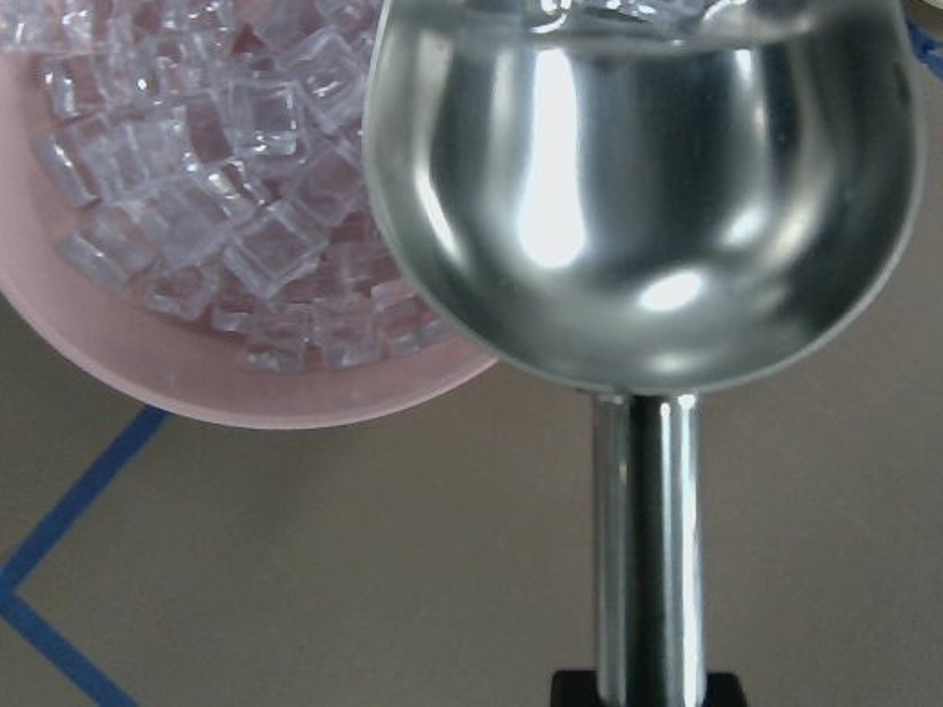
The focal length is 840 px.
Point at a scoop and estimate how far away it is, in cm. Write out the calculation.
Pixel: (651, 215)
Edges: (400, 264), (878, 285)
Size in the image = √((878 − 400)² + (285 − 264)²) = 478 px
Real size ≈ 7.6 cm
Distance = focal length × real size / size in the image = 840 × 7.6 / 478 = 13.4 cm
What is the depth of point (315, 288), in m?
0.278
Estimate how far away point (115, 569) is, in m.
0.320
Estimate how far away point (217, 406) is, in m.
0.231
